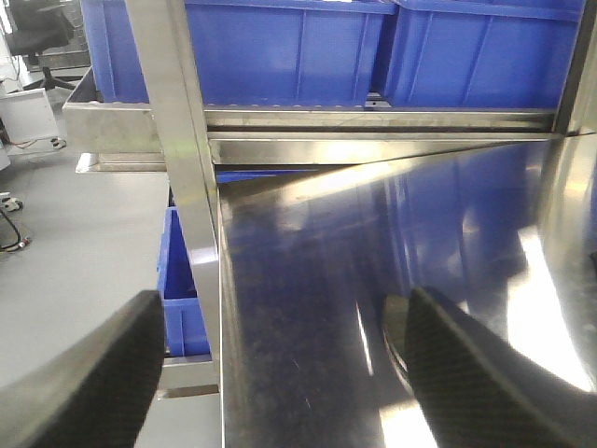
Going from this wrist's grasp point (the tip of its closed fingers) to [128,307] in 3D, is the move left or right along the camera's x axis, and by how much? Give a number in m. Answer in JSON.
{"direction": "left", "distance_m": 0.036}

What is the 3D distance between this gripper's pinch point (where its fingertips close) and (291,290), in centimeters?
35.3

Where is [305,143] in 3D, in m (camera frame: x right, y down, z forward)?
(0.025, -0.088, 0.670)

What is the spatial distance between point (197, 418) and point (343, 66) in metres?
1.006

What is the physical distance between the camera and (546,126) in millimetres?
755

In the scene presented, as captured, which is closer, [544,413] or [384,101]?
[544,413]

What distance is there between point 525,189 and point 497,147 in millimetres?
131

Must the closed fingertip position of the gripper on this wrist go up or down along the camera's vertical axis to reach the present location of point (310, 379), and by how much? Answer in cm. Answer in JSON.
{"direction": "down", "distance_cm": 11.3}

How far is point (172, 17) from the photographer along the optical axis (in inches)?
21.25

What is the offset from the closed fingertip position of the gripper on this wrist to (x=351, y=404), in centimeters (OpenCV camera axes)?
(4.8, 12.4, 23.6)

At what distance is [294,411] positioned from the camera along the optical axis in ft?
1.164

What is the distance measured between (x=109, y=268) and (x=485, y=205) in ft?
5.314

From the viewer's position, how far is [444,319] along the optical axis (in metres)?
0.099

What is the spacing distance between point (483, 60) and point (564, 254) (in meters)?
0.377

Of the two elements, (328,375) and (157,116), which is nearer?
(328,375)

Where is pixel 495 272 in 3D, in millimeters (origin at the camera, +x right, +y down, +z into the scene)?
(211, 70, 474)

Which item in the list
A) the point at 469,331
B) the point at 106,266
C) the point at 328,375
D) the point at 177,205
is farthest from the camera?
the point at 106,266

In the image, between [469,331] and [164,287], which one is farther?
[164,287]

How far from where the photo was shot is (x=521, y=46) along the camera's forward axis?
2.411 feet

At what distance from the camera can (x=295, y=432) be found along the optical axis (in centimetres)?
34.0

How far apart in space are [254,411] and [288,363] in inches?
1.98

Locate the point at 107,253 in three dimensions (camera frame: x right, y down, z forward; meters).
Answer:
(-0.756, 0.208, 1.939)

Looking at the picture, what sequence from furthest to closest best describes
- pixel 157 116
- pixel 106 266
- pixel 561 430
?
pixel 106 266, pixel 157 116, pixel 561 430

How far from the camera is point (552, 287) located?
0.451 metres

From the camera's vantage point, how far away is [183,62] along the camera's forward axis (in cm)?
57.0

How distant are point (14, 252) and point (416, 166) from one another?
6.219ft

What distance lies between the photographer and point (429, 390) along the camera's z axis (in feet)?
0.350
